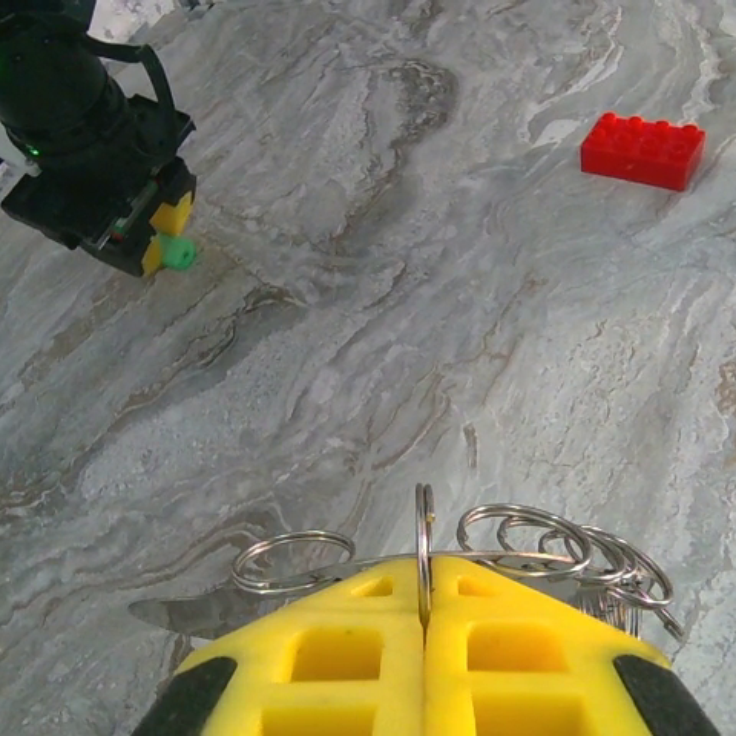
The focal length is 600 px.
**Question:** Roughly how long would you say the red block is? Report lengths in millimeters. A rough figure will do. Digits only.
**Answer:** 66

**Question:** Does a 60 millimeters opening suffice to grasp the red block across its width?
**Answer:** Yes.

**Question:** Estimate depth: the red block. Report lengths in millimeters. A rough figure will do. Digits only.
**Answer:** 344

